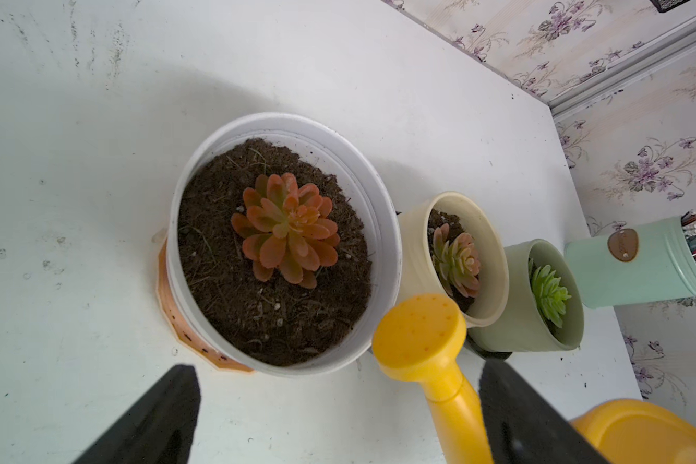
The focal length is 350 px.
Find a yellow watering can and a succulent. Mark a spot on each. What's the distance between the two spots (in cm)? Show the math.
Yellow watering can: at (659, 460), depth ≈ 13.8 cm
Succulent: at (287, 231), depth ≈ 18.6 cm
Offset across the image ≈ 17.3 cm
Depth offset = 18.6 - 13.8 = 4.8 cm
Total distance = sqrt(offset across the image^2 + depth offset^2) = sqrt(17.3^2 + 4.8^2) = 18.0 cm
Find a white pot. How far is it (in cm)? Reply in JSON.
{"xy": [308, 138], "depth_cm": 22.5}
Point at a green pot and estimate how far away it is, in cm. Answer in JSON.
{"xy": [520, 331], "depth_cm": 33.5}
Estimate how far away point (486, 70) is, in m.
0.680
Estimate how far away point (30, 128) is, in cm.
23.2
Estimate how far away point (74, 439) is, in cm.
19.4
